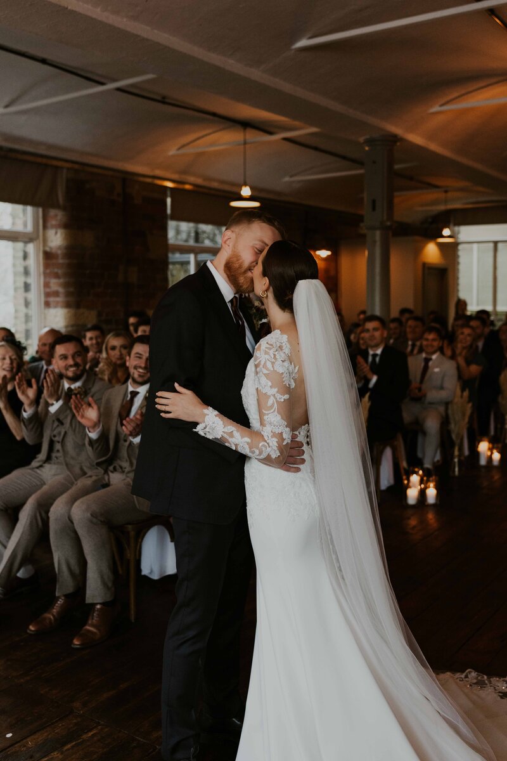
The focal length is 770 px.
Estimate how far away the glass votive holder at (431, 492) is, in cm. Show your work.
Opposite edges: (430, 476), (431, 505)
Actual span: about 21.9 cm
Apparent span = sqrt((431 - 430)^2 + (505 - 476)^2) = 29 px
Distance = focal length * actual span / apparent span = 770 * 21.9 / 29 = 581.5 cm
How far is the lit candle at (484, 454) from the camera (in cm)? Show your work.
Opposite edges: (483, 439), (484, 466)
Actual span: about 25.1 cm
Apparent span = sqrt((484 - 483)^2 + (466 - 439)^2) = 27 px
Distance = focal length * actual span / apparent span = 770 * 25.1 / 27 = 715.8 cm
